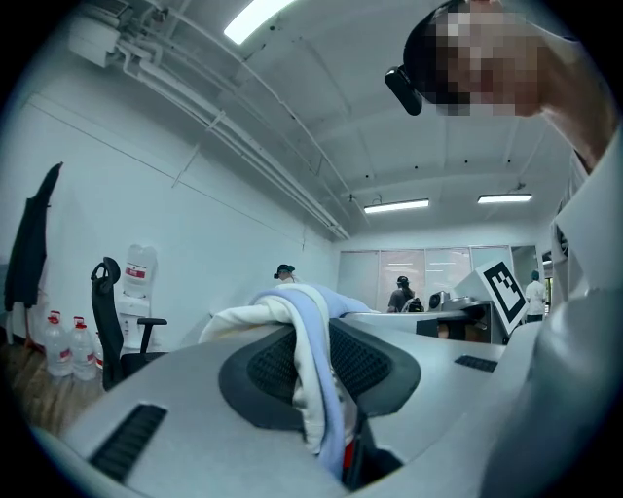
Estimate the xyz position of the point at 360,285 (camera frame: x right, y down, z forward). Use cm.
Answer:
(114.9, 92.5, 329.1)

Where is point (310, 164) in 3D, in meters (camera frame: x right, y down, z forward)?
(-0.026, -1.323, 2.209)

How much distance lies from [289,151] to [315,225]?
1647 millimetres

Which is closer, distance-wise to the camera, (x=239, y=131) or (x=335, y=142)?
(x=239, y=131)

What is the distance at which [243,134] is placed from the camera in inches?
49.56

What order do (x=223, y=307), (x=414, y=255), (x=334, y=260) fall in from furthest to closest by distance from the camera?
(x=334, y=260) → (x=414, y=255) → (x=223, y=307)

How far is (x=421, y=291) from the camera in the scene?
8.437 feet

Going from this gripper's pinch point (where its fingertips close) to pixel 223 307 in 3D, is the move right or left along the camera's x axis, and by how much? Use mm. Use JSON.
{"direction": "left", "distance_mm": 1093}

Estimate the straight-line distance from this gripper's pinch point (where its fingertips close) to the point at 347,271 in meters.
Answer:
3.631

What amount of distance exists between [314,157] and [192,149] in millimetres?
2016

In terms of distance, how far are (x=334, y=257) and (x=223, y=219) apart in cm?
286.2

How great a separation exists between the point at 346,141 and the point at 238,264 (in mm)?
2536

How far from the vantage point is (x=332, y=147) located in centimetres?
229.4

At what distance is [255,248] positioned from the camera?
2020mm

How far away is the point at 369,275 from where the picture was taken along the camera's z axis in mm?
3256

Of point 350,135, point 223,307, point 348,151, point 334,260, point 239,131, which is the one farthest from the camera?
point 334,260

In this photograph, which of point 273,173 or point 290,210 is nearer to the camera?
point 273,173

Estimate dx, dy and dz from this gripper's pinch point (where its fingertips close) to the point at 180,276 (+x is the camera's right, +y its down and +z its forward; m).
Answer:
(-1.361, 0.264, 1.097)

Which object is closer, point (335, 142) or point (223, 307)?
point (223, 307)

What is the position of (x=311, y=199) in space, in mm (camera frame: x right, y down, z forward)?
(5, -757, 2336)

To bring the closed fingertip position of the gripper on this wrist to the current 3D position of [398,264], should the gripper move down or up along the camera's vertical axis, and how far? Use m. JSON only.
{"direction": "down", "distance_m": 0.344}

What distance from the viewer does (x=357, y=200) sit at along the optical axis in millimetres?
3468

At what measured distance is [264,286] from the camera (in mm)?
2106

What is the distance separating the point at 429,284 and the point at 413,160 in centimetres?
245.1

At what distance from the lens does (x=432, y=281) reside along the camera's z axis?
8.170 ft

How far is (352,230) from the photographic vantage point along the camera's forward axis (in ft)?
12.470

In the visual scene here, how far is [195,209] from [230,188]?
0.548m
